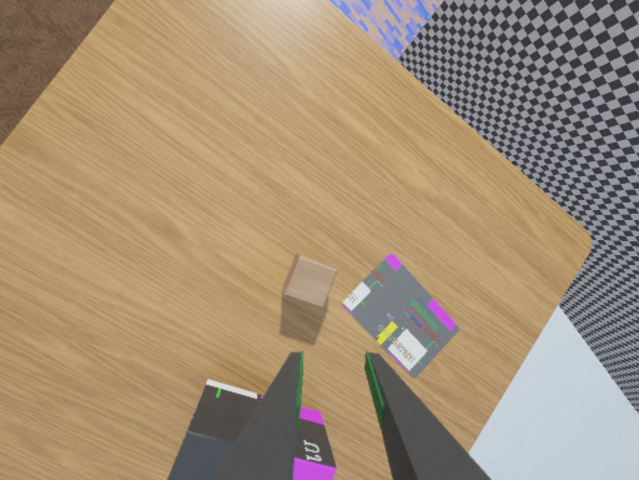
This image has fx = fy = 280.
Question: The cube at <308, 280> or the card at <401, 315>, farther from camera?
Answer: the card

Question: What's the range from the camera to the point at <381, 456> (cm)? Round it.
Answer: 22 cm

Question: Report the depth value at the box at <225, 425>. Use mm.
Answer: 157 mm

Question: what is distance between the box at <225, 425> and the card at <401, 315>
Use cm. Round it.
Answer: 14 cm

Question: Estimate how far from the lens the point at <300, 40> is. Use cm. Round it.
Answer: 19 cm

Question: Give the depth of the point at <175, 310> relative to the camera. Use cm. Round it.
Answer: 19 cm

